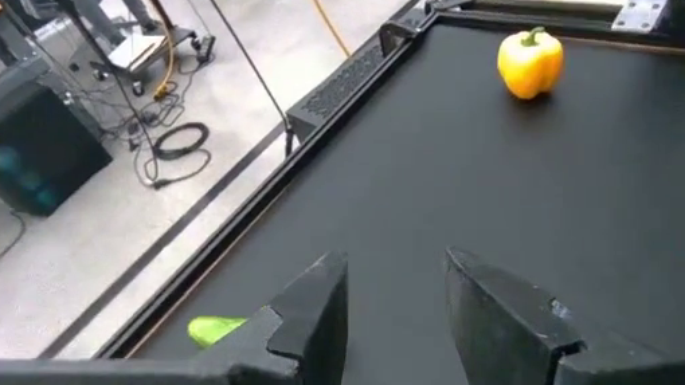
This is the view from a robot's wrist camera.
In this picture, how far from the camera is the point at (44, 216)? Use centimetres. Just the number.
Answer: 225
Distance from camera: which is greater, the point at (14, 293) or the point at (239, 295)?
Answer: point at (14, 293)
Say which is nearer to the lens: the point at (117, 140) or the point at (15, 85).
Answer: point at (15, 85)
Looking at this photo, what's the depth of the point at (505, 149)? Use centimetres. Just the number.
Answer: 55
Estimate how far from the lens the point at (102, 180) is. Use centimetres. Just the number.
Answer: 233
distance the point at (239, 295) and the point at (15, 85)
Use centimetres. Just the number.
Answer: 229
